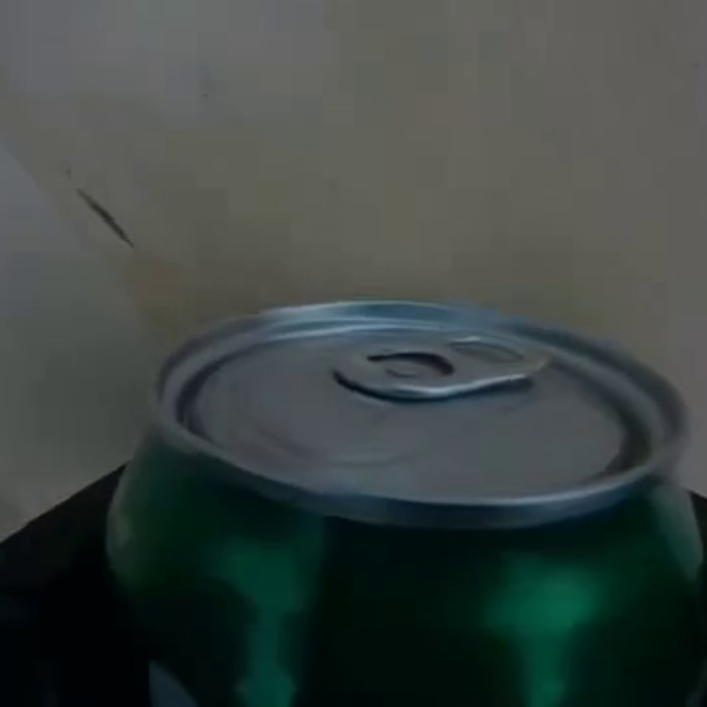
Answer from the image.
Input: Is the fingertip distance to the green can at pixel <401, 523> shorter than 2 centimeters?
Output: No.
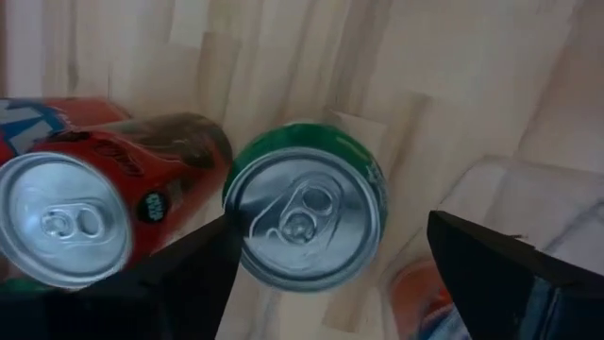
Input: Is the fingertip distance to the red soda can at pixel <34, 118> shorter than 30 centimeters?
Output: Yes.
